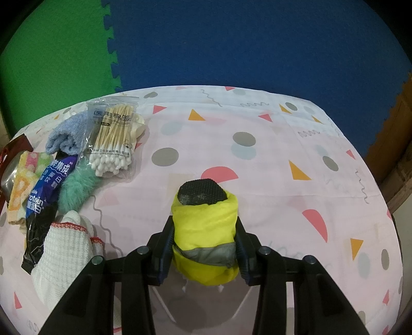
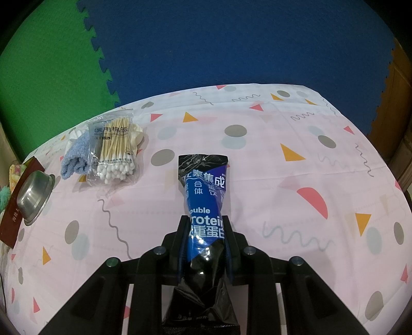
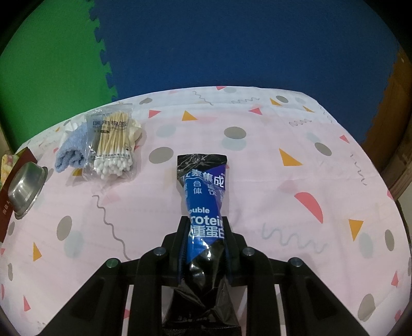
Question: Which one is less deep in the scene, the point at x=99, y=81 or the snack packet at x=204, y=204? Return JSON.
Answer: {"answer": "snack packet at x=204, y=204"}

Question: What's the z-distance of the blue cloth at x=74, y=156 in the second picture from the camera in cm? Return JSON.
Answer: {"answer_cm": 14}

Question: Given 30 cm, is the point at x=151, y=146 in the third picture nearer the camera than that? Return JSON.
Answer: {"answer": true}

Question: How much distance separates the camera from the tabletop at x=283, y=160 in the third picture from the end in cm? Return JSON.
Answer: {"answer_cm": 18}

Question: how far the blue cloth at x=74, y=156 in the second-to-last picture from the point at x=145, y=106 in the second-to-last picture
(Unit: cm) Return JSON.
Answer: {"answer_cm": 23}

